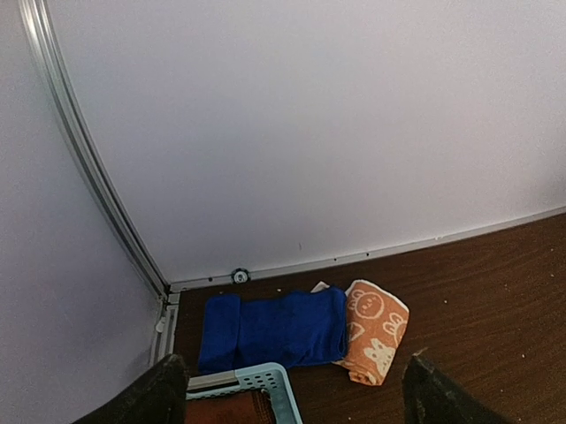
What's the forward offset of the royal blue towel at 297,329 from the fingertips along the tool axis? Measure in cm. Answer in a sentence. The fingertips would draw level with the royal blue towel after a forward move of 26.9 centimetres.
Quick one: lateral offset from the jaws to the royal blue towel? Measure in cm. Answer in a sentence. In the left-right direction, the royal blue towel is displaced from the claw by 0.7 centimetres right.
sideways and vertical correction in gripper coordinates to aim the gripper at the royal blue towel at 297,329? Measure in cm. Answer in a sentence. It's 0.7 centimetres right and 24.7 centimetres down in the gripper's frame.
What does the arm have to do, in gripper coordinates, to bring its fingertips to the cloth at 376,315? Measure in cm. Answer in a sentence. It's 12.7 centimetres right, 22.2 centimetres down and 26.7 centimetres forward in the gripper's frame.
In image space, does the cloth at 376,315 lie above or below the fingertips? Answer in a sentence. The cloth at 376,315 appears above the fingertips in the picture.
